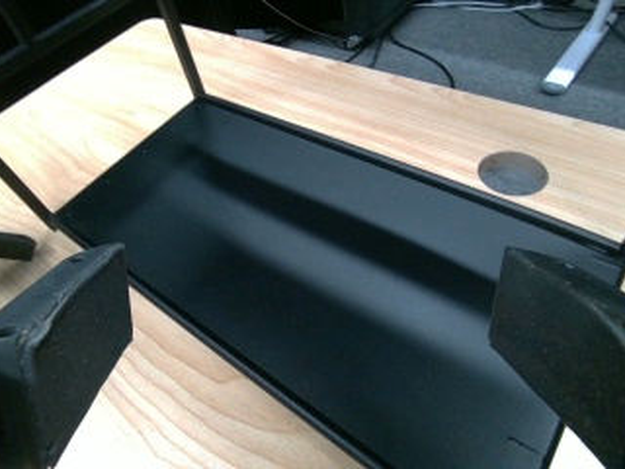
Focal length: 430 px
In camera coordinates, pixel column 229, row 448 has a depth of 9.4 inches.
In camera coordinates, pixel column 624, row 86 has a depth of 52.9 inches.
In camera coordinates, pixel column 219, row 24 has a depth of 60.4 inches.
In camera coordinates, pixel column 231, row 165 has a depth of 14.5 inches.
